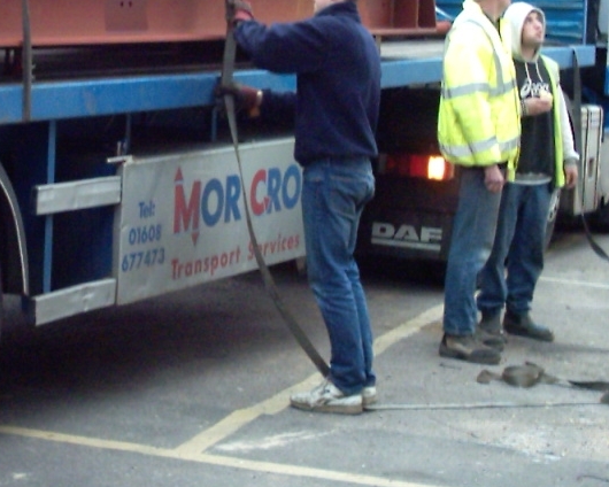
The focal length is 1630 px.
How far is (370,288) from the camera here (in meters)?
10.2

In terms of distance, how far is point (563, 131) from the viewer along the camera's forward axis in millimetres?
8875

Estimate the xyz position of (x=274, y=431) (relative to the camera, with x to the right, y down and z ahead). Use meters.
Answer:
(-0.12, 0.75, 6.62)

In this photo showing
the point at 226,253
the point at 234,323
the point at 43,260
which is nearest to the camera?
the point at 43,260

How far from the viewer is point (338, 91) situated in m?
6.77

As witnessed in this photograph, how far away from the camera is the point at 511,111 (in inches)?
320

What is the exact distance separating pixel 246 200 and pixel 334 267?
77 cm

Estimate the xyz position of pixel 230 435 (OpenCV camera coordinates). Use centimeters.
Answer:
(-29, 76, 651)

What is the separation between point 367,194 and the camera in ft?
22.8

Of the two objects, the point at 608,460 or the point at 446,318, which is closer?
the point at 608,460

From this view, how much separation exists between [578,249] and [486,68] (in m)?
4.59

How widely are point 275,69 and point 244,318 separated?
2.55 metres

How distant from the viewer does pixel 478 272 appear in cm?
836

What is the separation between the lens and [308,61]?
6713 mm

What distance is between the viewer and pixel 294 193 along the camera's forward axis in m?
8.04

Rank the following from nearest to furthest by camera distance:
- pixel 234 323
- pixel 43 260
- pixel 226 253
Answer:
pixel 43 260 → pixel 226 253 → pixel 234 323

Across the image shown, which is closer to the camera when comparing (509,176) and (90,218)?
(90,218)

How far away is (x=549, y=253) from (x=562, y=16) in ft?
6.01

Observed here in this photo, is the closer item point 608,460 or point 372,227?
point 608,460

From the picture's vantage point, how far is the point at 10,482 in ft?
18.6

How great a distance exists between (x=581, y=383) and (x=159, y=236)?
2223 millimetres

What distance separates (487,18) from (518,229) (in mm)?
1365

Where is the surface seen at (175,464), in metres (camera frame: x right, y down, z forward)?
(-0.48, 0.81, 6.04)
